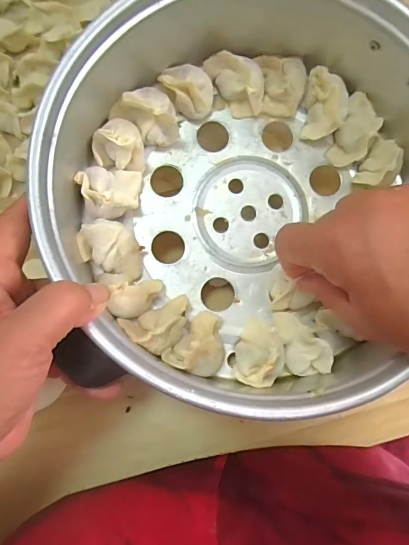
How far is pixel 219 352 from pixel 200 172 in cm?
13.5

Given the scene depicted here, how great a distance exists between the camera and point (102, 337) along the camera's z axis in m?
0.21

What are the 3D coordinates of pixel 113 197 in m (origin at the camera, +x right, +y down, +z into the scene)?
(-0.061, -0.050, 0.279)

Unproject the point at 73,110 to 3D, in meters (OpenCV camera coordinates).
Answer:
(-0.077, -0.096, 0.246)

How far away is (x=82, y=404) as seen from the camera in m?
0.30

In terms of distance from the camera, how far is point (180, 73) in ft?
0.98

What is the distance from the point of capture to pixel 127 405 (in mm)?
303

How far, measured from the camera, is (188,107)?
1.001ft

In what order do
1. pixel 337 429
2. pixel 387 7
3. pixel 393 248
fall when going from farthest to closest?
pixel 337 429, pixel 387 7, pixel 393 248

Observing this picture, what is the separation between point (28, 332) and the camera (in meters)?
0.18

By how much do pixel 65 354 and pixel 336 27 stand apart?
0.926ft

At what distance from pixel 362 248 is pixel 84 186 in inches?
7.22

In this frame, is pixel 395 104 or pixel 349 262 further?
pixel 395 104

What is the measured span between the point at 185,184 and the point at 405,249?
0.17 metres

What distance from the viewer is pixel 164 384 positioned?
0.21 meters

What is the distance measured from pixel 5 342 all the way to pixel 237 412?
11.3cm

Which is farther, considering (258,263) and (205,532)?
(258,263)

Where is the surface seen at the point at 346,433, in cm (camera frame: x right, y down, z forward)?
(10.2, 11.5, 29.4)

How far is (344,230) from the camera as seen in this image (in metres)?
0.20

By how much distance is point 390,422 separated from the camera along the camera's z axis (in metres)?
0.29

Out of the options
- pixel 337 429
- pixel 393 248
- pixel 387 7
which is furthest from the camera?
pixel 337 429

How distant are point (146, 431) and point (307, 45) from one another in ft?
1.00

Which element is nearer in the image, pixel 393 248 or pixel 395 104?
pixel 393 248
